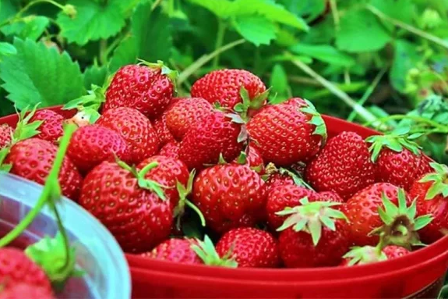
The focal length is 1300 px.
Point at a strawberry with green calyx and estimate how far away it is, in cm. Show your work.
Location: (128, 204)
Edges: (93, 169), (164, 238)
Apparent span = √((164 − 93)² + (238 − 169)²) = 99 px
True span ≈ 3.4 cm
Depth = focal length × true span ÷ apparent span = 1300 × 3.4 ÷ 99 = 44.6 cm
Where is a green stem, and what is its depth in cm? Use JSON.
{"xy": [36, 209], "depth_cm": 38.8}
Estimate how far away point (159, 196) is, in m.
0.444
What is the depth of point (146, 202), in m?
0.439
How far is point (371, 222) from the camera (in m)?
0.450
